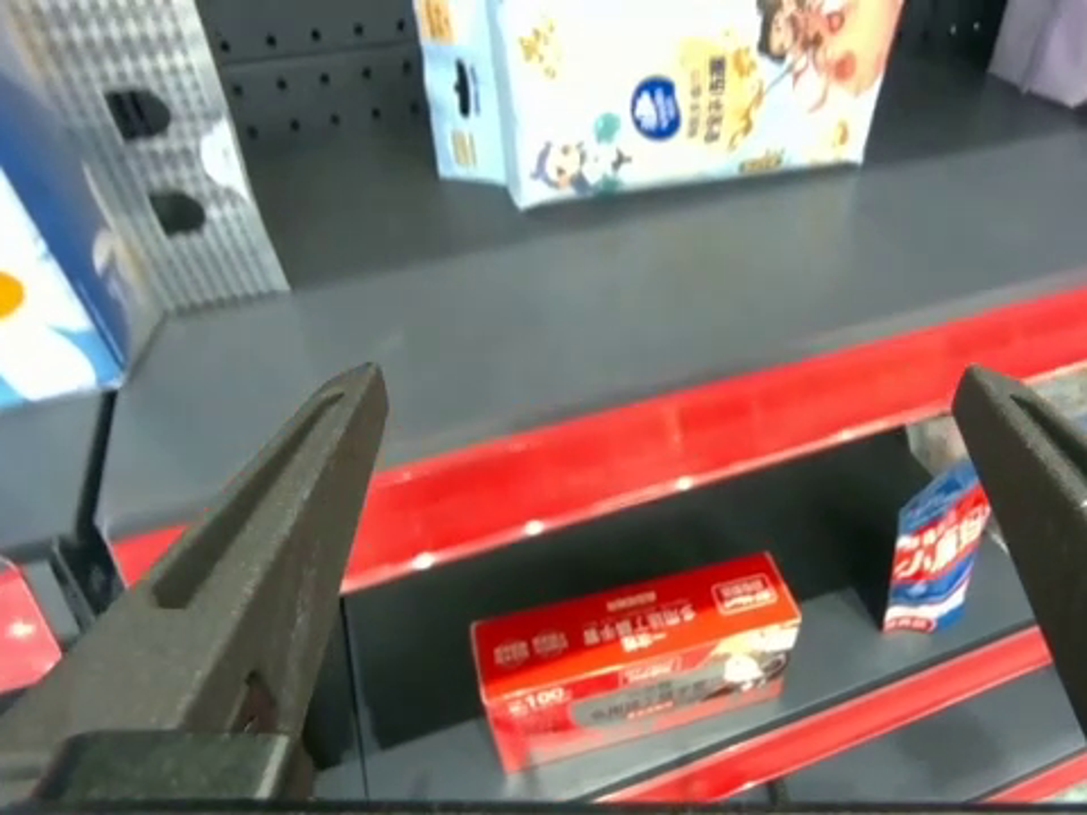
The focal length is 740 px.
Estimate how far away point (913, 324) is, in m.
0.318
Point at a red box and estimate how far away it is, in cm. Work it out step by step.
Pixel: (632, 653)
Edge pixels: (481, 701), (799, 621)
Size in the image = sqrt((799 - 481)^2 + (701 - 621)^2) = 328 px
Physical size: about 23.6 cm
Distance = focal length * physical size / size in the image = 740 * 23.6 / 328 = 53.2 cm
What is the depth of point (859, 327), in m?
0.315
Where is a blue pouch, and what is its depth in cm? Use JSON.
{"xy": [938, 555], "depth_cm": 61.9}
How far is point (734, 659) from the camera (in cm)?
55.9
